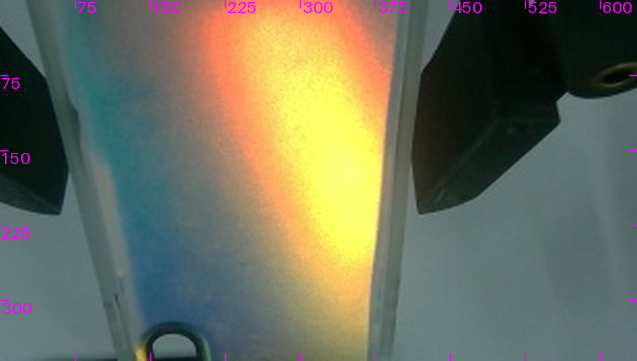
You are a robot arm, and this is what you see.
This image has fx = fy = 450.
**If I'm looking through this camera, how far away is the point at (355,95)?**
Around 8.5 cm

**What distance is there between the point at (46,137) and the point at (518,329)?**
Around 23.5 cm

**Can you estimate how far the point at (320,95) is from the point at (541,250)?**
Around 17.3 cm

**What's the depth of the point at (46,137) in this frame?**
Around 8.6 cm

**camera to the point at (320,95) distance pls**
Around 8.4 cm

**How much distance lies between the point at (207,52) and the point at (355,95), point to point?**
Around 2.8 cm

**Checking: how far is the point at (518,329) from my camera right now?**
Around 24.0 cm

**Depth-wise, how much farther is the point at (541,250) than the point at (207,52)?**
Around 13.8 cm

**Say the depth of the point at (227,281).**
Around 9.7 cm

